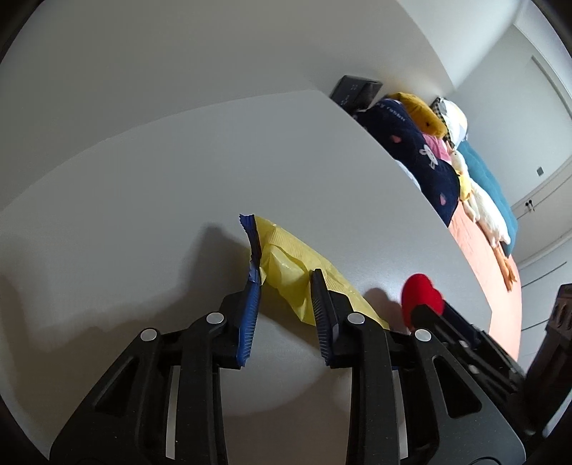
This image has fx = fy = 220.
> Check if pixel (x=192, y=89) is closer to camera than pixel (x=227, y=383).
no
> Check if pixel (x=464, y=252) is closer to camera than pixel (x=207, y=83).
no
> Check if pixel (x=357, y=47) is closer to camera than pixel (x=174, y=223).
no
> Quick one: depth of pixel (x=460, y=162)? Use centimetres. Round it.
~109 centimeters
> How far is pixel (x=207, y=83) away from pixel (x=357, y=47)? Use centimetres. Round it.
~25 centimeters
